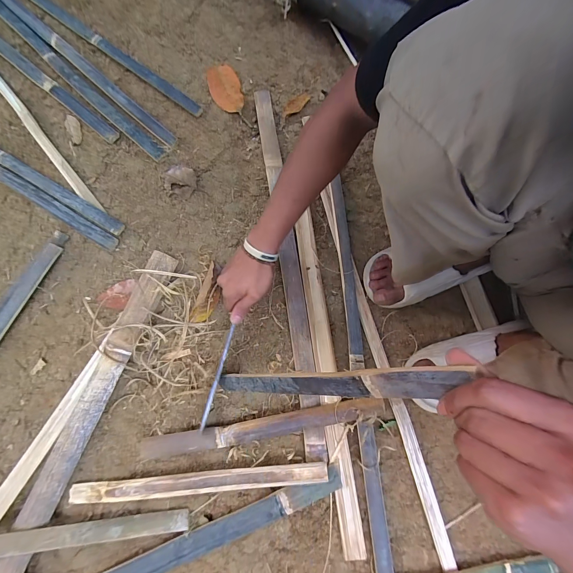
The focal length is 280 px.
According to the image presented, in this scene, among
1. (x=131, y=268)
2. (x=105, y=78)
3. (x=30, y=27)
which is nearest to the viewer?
(x=131, y=268)

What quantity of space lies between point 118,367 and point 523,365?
61.0 centimetres

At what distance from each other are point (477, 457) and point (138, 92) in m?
0.849

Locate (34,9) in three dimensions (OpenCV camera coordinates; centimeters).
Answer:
(-61.9, -68.0, 69.6)

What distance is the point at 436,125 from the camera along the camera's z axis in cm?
16.1

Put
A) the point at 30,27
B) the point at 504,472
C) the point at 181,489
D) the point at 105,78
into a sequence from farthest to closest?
the point at 30,27, the point at 105,78, the point at 181,489, the point at 504,472

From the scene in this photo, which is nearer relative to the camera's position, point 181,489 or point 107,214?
point 181,489

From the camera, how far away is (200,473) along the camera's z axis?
0.447 meters

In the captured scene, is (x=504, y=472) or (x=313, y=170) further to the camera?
(x=313, y=170)

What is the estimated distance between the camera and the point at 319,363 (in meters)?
0.485

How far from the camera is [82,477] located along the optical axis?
1.489 ft

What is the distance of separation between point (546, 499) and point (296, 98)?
0.709m

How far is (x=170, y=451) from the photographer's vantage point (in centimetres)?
45.4

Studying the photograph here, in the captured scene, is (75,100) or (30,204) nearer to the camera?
(30,204)

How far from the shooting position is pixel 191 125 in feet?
2.013

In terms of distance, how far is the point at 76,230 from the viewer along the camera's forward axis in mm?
558

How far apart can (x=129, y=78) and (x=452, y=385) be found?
853mm

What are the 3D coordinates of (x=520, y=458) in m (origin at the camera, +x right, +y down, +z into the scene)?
(0.130, 0.095, 0.157)

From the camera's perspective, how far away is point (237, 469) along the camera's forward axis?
17.60 inches

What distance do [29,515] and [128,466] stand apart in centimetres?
14.6

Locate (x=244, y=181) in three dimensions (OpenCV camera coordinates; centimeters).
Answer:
(-8.7, -21.7, 58.4)

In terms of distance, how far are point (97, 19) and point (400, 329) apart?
1.018 metres

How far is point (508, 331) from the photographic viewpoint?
1.592 feet
